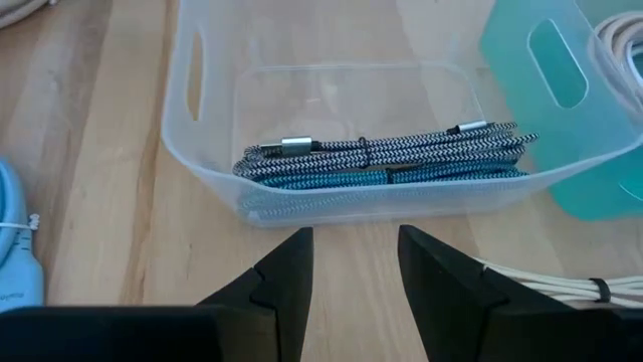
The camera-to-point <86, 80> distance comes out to nine inches.
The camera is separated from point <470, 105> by nine inches.
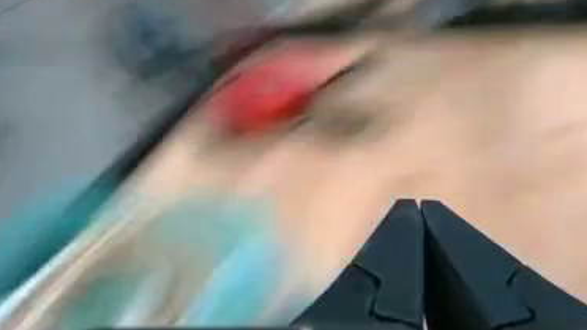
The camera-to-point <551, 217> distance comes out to sixteen inches.
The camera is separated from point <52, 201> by twenty-one inches.
